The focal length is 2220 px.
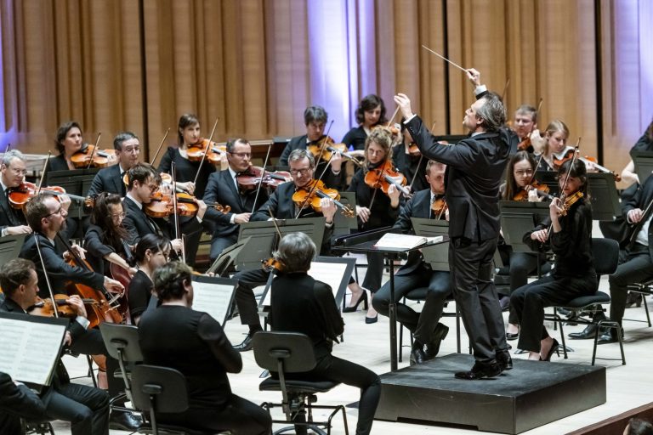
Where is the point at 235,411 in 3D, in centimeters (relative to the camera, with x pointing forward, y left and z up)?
(870, 36, -76)

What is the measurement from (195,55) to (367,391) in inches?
451

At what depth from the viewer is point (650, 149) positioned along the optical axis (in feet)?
53.1

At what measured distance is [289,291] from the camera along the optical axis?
9742 millimetres

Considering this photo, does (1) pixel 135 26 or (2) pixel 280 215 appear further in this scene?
(1) pixel 135 26

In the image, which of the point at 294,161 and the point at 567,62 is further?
the point at 567,62

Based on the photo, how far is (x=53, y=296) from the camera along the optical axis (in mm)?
11109

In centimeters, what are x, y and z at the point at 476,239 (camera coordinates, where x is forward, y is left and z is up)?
(1023, -69, -10)

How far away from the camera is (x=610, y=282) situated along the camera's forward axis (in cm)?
1332

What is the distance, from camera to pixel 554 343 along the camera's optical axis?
12.5 m

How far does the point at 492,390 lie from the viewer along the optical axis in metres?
10.2

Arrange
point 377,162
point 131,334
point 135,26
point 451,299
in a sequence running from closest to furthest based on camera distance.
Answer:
point 131,334, point 451,299, point 377,162, point 135,26

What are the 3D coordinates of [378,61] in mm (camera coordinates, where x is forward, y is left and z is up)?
(22000, -518, 1546)

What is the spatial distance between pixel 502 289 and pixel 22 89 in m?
7.29

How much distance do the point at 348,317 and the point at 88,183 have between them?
204cm

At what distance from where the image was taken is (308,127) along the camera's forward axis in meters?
17.1

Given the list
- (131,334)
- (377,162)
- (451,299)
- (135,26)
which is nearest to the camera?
(131,334)

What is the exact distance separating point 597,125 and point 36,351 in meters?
14.1

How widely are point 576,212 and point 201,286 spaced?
9.92 ft

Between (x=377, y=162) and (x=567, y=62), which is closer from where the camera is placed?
(x=377, y=162)

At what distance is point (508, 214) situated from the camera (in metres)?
13.4

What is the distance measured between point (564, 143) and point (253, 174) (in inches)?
90.8

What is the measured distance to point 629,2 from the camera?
22.0 meters
